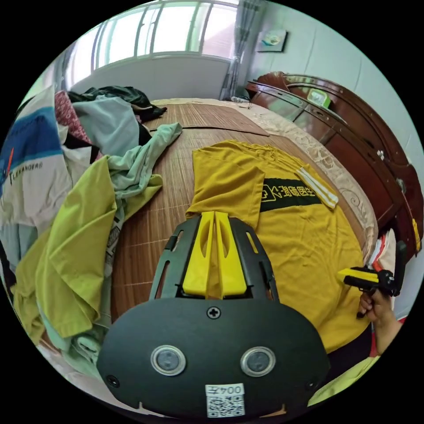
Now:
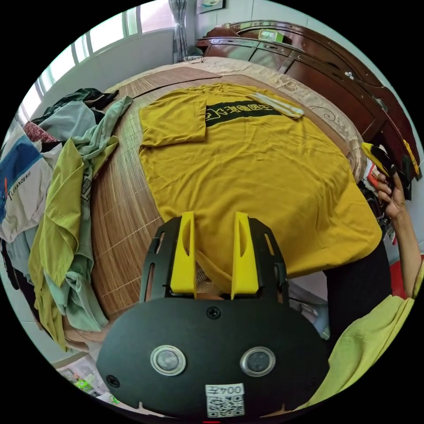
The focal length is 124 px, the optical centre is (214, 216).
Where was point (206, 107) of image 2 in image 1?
[264, 181]
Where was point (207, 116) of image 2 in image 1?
[264, 196]
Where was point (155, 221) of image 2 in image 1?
hidden
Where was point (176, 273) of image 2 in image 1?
moved
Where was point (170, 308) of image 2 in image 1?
on the gripper
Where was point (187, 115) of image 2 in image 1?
[245, 186]
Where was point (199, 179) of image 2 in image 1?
hidden
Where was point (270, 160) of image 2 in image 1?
[312, 266]
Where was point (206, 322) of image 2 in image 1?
on the gripper
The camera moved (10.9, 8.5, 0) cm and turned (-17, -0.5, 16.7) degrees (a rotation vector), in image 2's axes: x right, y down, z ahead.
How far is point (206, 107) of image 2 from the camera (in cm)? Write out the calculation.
In image 1: (264, 181)
Lens distortion: too large to triangulate
Depth by eye ≈ 26.7 cm
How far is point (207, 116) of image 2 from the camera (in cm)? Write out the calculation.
In image 1: (264, 196)
Lens distortion: too large to triangulate
Depth by eye ≈ 24.9 cm
